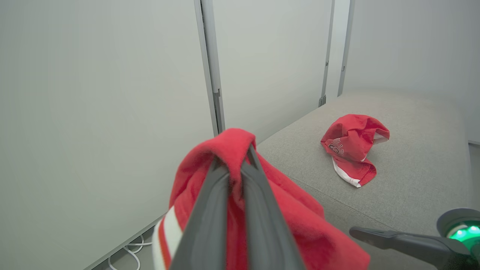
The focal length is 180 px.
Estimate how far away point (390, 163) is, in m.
0.464
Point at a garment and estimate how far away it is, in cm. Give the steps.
Position in the image: (357, 131)
Edge pixels: (337, 173), (374, 118)
Apparent size = sqrt((374 - 337)**2 + (173 - 118)**2) = 66 px
Real size ~ 16.4 cm
Distance from the camera = focal length * real size / apparent size = 180 * 16.4 / 66 = 44.7 cm
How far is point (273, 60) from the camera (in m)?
0.986
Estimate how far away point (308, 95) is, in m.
1.368
